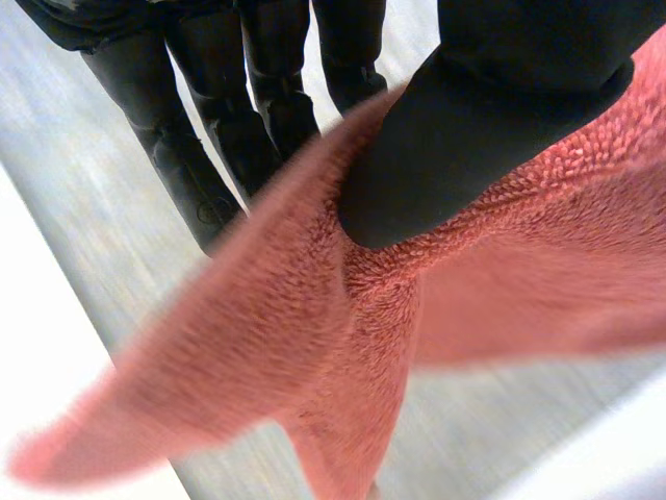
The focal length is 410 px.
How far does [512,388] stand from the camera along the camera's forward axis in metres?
0.59

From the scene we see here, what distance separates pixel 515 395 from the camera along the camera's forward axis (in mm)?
585

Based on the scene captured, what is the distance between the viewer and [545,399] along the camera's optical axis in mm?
583

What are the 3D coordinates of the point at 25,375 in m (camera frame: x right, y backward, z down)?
(-0.489, -0.642, 0.194)

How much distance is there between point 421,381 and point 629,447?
0.29 m

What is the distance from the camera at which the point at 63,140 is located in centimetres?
72.1

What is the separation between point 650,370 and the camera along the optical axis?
585 millimetres

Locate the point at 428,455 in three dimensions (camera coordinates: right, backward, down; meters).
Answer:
(0.134, -0.579, 0.288)

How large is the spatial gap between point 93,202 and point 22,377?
30.3 cm

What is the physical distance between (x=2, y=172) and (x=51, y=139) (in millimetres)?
103

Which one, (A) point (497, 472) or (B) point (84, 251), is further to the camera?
(B) point (84, 251)

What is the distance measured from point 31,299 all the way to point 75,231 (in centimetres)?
13.1

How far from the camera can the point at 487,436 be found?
57.8cm

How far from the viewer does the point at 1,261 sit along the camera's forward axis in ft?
2.21

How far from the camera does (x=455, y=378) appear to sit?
0.59 meters

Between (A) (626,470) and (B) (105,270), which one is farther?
(B) (105,270)

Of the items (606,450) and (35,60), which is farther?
(35,60)

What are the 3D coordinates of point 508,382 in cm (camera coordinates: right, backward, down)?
(25.2, -58.7, 18.7)

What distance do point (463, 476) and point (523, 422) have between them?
116 mm

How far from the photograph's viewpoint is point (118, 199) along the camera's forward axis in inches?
28.00

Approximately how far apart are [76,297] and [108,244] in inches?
4.20
